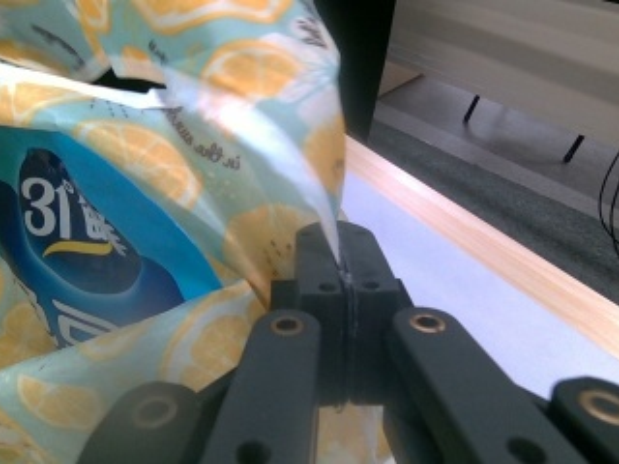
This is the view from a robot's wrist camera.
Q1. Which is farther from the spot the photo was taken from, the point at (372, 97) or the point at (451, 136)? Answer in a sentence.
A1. The more distant is the point at (451, 136).

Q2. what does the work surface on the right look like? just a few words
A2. pale white with a light wood edge

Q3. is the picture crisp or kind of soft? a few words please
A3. a bit soft and grainy

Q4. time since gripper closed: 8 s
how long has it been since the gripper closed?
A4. it's been 8 seconds since the gripper closed.

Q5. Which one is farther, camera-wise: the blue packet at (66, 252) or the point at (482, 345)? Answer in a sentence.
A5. The point at (482, 345) is farther.

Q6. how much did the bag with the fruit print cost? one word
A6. unknown

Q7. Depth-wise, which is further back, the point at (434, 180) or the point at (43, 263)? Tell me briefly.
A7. Looks like the point at (434, 180).

